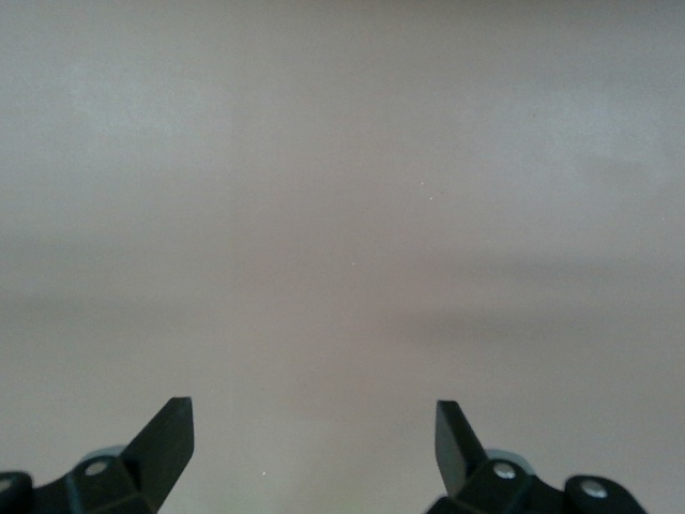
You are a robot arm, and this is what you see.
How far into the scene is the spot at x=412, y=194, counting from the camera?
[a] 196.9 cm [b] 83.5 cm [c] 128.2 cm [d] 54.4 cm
d
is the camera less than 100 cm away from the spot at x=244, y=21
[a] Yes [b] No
a
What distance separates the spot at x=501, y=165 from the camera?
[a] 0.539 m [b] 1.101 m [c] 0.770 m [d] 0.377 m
a
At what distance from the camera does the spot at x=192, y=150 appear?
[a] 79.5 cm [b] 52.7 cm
b
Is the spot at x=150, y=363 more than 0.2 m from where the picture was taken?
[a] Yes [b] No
a
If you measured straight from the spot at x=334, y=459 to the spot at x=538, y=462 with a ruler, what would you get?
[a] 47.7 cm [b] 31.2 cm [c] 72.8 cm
b
